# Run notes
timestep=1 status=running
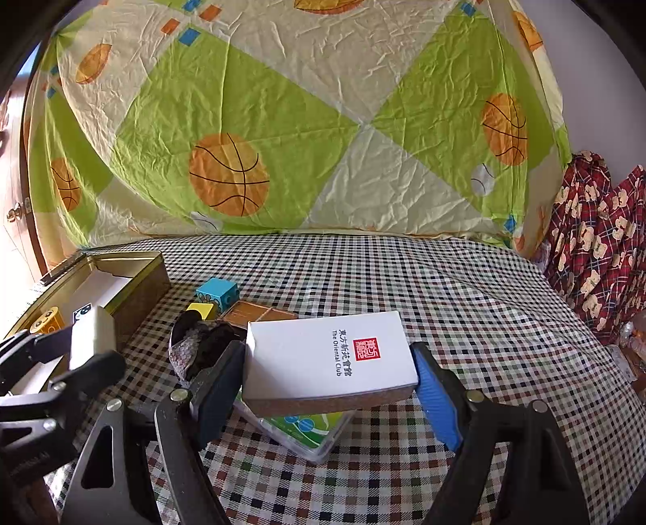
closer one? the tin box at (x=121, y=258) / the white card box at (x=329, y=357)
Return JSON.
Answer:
{"result": "white card box"}
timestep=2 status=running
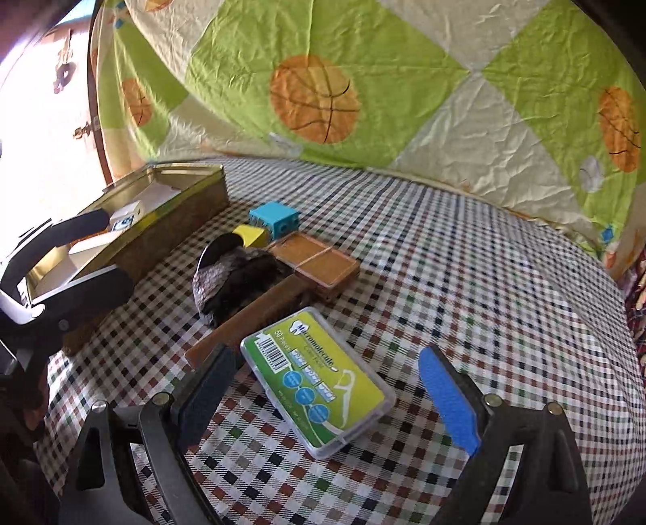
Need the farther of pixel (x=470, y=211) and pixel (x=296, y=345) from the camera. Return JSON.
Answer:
{"result": "pixel (x=470, y=211)"}
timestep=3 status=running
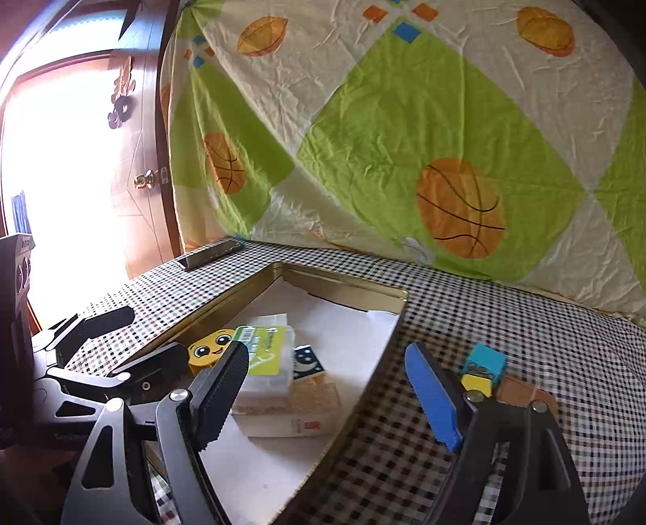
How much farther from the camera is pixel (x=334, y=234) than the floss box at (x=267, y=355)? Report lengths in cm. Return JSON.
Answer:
{"result_cm": 32.4}
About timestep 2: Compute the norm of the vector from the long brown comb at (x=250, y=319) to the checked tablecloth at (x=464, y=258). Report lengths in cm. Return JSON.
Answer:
{"result_cm": 21.3}
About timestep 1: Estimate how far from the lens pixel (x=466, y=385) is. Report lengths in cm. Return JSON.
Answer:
{"result_cm": 17.5}
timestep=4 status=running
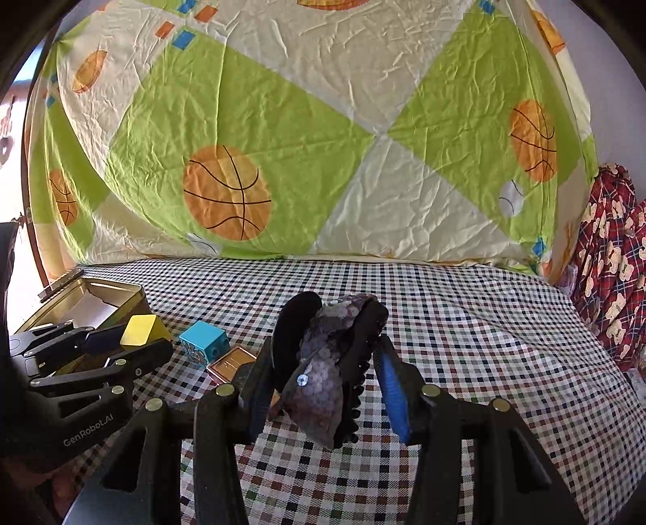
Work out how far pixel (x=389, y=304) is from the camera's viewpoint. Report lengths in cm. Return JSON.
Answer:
{"result_cm": 30.3}
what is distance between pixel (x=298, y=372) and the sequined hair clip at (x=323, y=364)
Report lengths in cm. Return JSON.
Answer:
{"result_cm": 1.0}
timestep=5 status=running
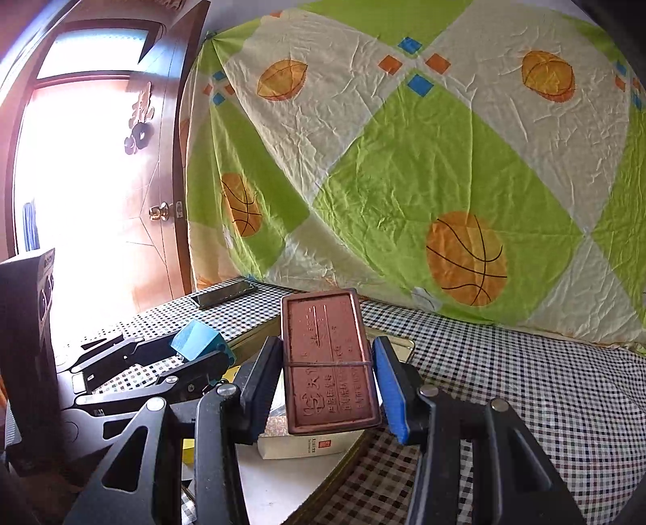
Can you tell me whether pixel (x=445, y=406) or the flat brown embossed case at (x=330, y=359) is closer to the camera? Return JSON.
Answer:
{"result": "pixel (x=445, y=406)"}
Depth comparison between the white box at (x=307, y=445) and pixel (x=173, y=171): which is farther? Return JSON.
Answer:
{"result": "pixel (x=173, y=171)"}
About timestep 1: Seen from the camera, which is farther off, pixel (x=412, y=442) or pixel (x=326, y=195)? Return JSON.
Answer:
{"result": "pixel (x=326, y=195)"}
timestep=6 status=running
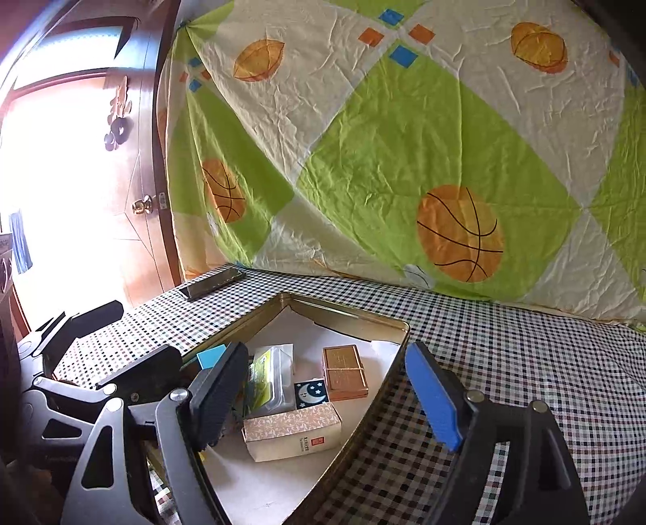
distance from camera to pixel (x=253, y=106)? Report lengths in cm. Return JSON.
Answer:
{"result_cm": 40.7}
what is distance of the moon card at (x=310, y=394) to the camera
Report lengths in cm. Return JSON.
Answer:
{"result_cm": 20.7}
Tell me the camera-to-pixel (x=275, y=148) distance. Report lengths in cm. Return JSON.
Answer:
{"result_cm": 43.4}
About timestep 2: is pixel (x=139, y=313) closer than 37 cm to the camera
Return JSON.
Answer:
{"result": true}
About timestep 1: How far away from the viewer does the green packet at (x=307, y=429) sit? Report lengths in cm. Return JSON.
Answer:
{"result_cm": 12.7}
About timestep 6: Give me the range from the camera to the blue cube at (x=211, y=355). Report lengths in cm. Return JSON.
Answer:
{"result_cm": 21.1}
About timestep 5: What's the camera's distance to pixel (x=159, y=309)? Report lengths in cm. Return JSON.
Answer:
{"result_cm": 46.3}
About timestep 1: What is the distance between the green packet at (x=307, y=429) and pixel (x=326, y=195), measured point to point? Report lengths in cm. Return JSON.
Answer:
{"result_cm": 36.7}
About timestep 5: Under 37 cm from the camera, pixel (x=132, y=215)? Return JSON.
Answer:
{"result": false}
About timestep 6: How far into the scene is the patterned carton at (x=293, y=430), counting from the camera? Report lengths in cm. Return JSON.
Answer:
{"result_cm": 15.8}
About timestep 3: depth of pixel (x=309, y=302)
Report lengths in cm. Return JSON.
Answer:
{"result_cm": 33.5}
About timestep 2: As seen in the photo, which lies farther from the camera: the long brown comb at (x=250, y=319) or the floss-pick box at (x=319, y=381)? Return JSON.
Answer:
{"result": "long brown comb"}
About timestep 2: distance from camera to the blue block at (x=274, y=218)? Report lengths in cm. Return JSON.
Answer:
{"result_cm": 21.6}
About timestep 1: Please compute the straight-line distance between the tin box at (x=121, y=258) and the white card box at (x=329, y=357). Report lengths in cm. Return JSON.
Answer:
{"result_cm": 38.8}
